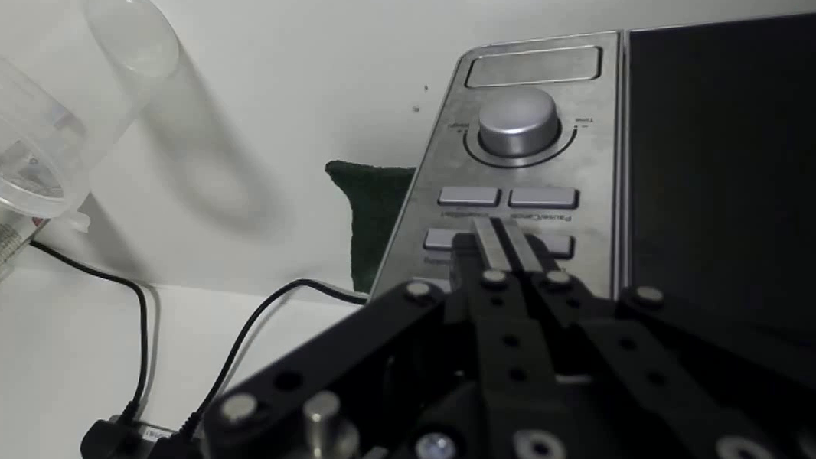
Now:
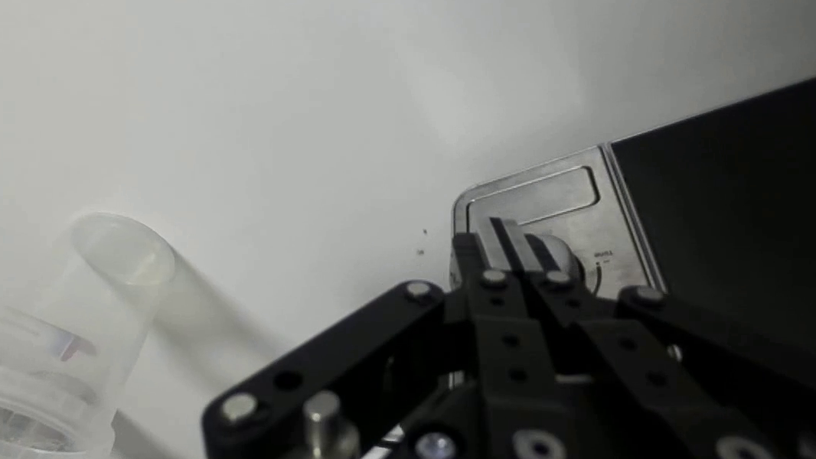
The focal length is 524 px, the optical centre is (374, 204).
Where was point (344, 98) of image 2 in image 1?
out of view
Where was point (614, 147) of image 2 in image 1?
[631, 35]
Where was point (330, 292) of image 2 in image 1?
[320, 129]
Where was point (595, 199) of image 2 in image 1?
[596, 75]
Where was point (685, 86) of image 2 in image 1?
out of view
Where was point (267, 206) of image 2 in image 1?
[281, 20]
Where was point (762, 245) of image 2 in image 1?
[730, 139]
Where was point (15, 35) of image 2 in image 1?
out of view
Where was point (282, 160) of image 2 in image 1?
out of view
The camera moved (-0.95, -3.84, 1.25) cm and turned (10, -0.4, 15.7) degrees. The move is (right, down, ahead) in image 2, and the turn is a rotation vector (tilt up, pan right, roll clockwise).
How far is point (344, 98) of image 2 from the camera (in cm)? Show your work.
In image 1: out of view, so can't triangulate
Estimated depth: about 26.7 cm
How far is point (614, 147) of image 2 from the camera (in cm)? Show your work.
In image 1: (631, 35)
Lens distortion: small
With the camera's turn undone = (631, 35) rotated by (-10, 0.4, -15.7) degrees = (582, 70)
Parallax in y = 70 - 147 = -77 px
Pixels from centre = 70 - 204 = -134 px
Depth = (focal length * move down - pixels from centre * move ahead) / parallax = (524 * (-3.84) - (-134) * 1.25) / (-77) = (-2012.16 - (-167.5)) / (-77) = -1844.66 / (-77) = 24.0 cm
